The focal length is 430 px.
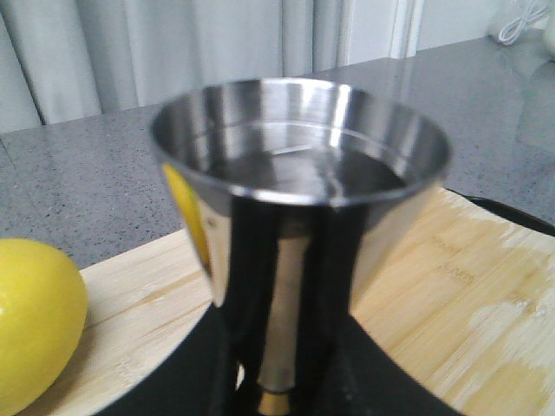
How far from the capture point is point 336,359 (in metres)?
0.07

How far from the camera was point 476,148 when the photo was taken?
0.47 meters

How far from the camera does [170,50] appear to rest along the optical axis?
574mm

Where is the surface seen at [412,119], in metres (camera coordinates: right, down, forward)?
(0.027, -0.014, 0.085)

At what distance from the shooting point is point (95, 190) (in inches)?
15.13

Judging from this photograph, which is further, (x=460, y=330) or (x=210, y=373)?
(x=460, y=330)

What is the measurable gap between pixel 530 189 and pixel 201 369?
1.352 ft

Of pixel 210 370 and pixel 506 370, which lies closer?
pixel 210 370

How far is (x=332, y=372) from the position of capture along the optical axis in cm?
7.6

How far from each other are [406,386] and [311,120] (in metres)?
0.06

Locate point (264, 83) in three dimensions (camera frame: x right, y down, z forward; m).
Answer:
(-0.003, -0.024, 0.094)

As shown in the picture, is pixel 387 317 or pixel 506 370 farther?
pixel 387 317

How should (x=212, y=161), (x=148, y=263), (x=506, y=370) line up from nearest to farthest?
(x=212, y=161)
(x=506, y=370)
(x=148, y=263)

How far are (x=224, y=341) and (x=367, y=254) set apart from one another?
33mm

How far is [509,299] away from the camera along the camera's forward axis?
247 millimetres

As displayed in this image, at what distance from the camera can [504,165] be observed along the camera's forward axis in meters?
0.44

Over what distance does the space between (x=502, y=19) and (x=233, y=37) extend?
67.0cm

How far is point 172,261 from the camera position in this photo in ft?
0.89

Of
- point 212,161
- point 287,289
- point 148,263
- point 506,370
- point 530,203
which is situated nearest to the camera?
point 287,289

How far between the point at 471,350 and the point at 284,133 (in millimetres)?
178

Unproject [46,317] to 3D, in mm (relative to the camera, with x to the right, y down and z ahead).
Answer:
(-91, 50, 169)

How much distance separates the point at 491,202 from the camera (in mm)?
358

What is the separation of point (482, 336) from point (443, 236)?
0.292ft
